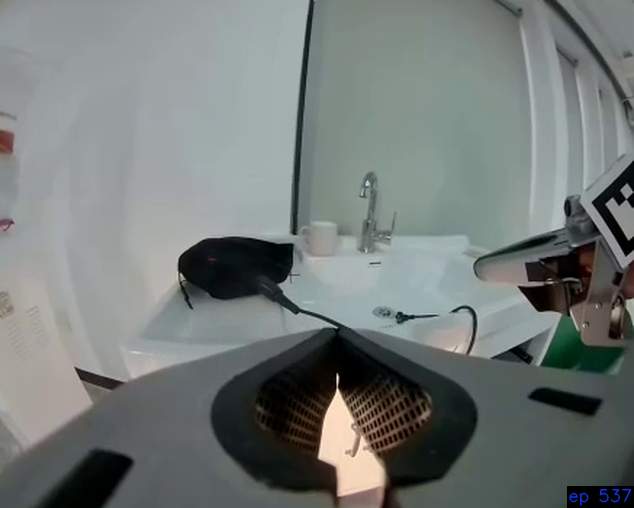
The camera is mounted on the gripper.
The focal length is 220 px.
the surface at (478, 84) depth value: 31 inches
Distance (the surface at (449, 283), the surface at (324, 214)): 21 inches
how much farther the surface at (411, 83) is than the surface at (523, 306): 16 inches
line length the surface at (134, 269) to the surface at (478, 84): 71 inches
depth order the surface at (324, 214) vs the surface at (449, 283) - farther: the surface at (324, 214)
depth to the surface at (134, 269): 27 inches
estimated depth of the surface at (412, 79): 29 inches
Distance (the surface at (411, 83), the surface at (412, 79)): 1 inch
